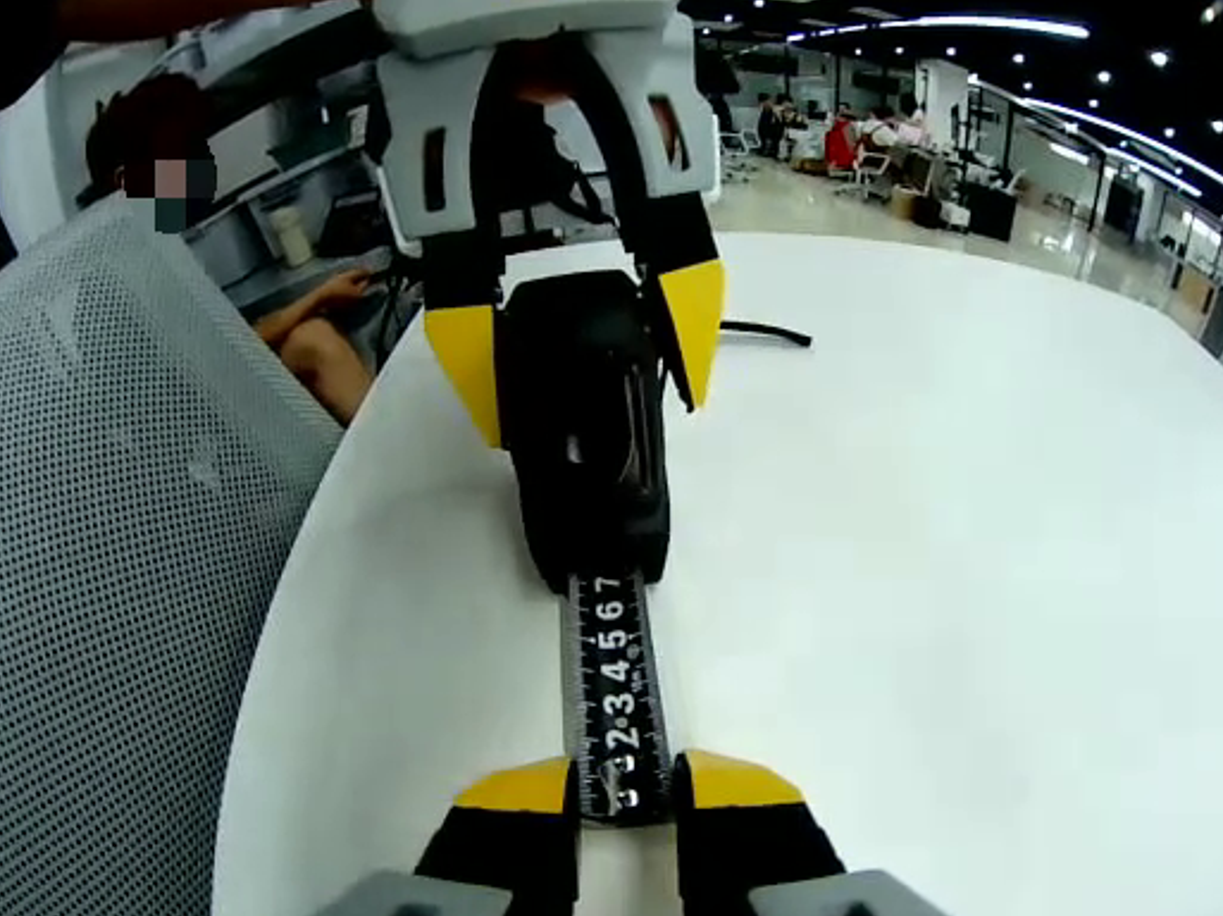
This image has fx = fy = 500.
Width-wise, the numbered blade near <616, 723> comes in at 2.4 centimetres.
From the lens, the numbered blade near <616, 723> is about 12.1 centimetres away.
